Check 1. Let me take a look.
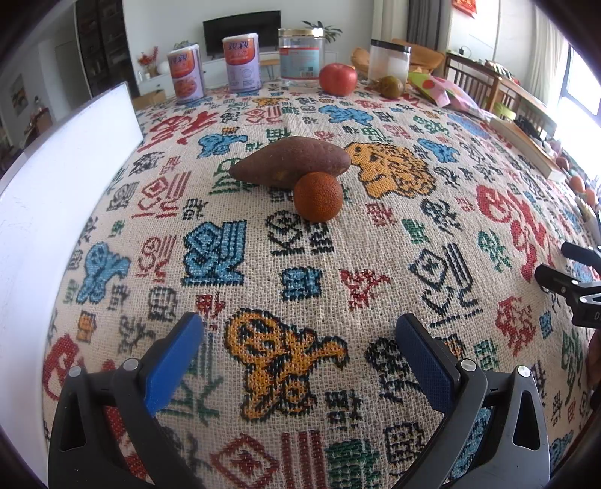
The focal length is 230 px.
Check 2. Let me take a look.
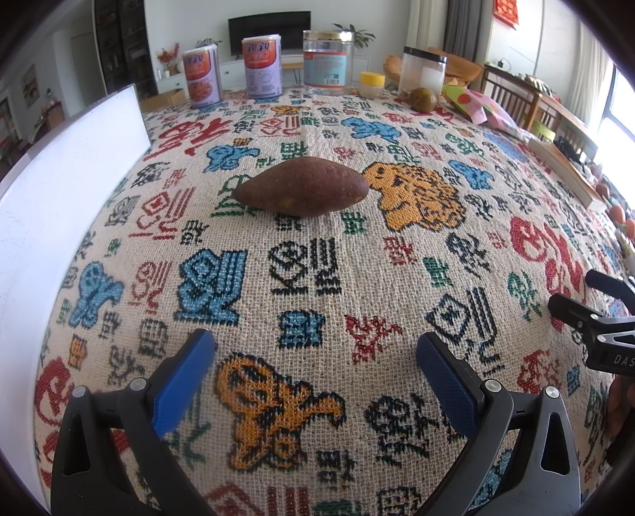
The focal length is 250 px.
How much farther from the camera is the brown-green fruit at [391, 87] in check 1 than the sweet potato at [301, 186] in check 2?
18.1 cm
